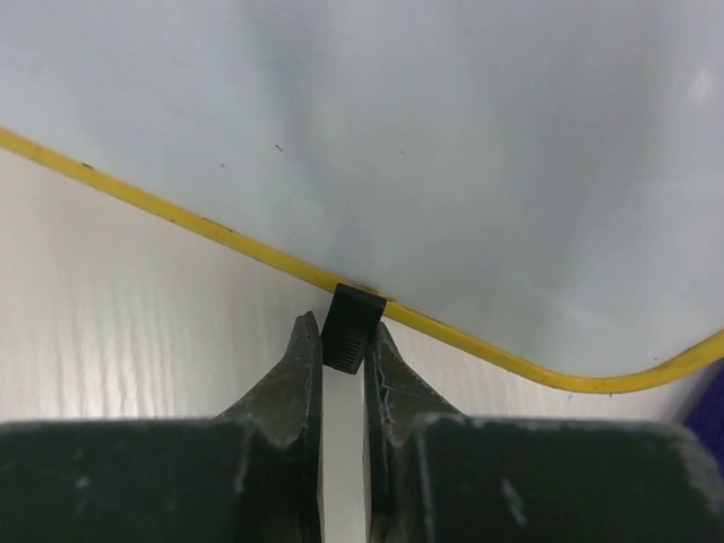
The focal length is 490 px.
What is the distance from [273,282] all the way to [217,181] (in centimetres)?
3.6

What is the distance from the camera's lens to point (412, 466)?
0.119ft

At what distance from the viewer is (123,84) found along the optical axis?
15.0 centimetres

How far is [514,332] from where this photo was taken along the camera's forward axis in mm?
168

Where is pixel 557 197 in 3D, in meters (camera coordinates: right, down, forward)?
(0.069, -0.026, 0.174)

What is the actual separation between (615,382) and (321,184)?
12.5 centimetres

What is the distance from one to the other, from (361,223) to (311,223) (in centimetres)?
1.6

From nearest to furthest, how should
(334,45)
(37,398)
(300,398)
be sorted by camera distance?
(300,398)
(37,398)
(334,45)

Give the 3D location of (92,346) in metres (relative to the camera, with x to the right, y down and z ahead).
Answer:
(-0.081, 0.023, 0.144)

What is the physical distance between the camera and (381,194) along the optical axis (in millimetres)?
162

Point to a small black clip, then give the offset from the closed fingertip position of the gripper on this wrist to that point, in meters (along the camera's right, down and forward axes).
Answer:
[353, 307], offset (0.002, -0.007, -0.012)

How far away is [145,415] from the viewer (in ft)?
0.478

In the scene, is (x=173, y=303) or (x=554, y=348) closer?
(x=173, y=303)

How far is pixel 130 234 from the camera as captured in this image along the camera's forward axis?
0.148 metres

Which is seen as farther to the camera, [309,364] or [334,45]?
[334,45]

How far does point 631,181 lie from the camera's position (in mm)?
180

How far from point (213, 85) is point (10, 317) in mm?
93

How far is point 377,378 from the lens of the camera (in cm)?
9.7
